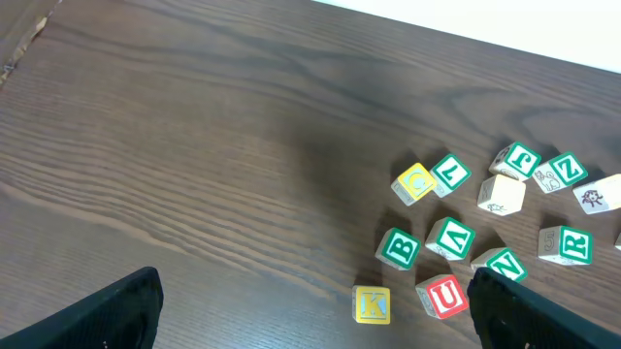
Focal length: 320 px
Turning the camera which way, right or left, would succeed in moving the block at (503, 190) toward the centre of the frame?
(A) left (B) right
(B) right
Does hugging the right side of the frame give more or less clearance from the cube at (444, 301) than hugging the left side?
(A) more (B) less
(B) less
